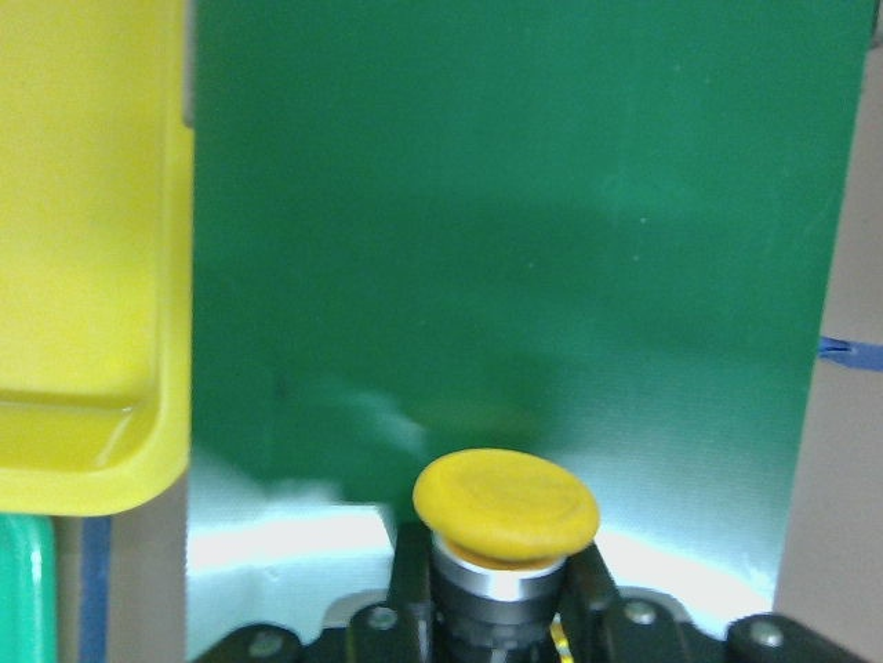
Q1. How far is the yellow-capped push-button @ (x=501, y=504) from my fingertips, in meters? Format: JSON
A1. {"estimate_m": 0.034}

